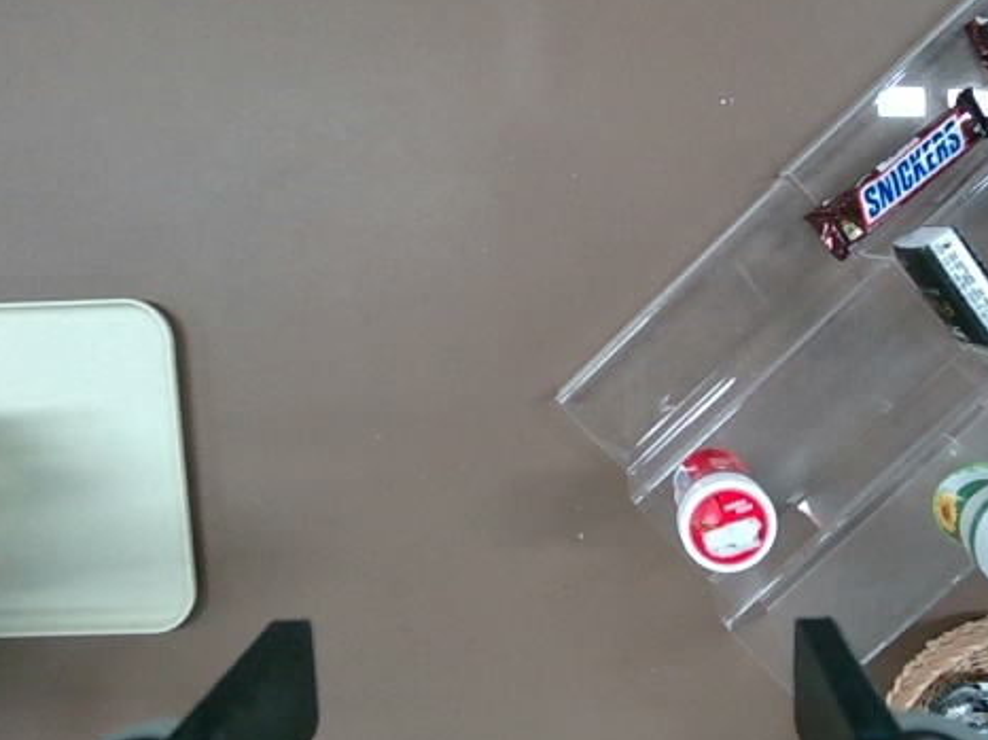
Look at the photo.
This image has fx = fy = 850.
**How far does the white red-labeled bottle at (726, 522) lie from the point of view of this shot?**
16.7 inches

